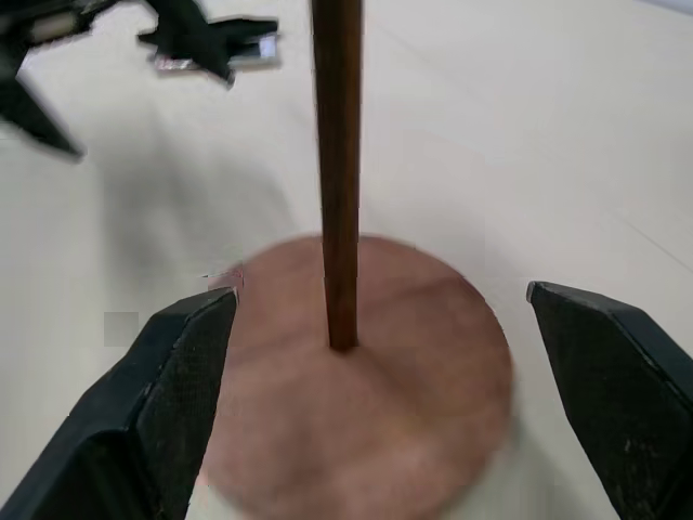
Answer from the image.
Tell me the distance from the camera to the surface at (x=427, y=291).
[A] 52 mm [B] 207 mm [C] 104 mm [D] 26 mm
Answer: [B] 207 mm
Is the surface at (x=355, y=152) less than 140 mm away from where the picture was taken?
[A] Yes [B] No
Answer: [A] Yes
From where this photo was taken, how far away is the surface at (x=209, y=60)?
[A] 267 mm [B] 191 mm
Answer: [B] 191 mm
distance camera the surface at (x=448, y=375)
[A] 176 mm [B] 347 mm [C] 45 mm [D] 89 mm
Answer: [A] 176 mm
